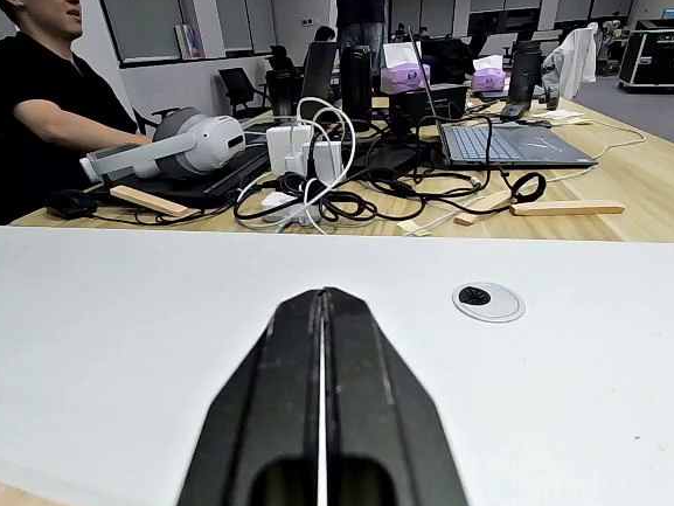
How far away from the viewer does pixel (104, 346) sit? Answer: I'd say 0.282 m.
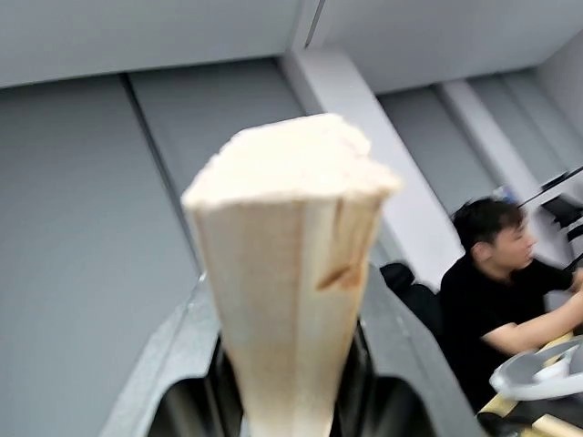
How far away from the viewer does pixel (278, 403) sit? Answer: I'd say 0.068 m.
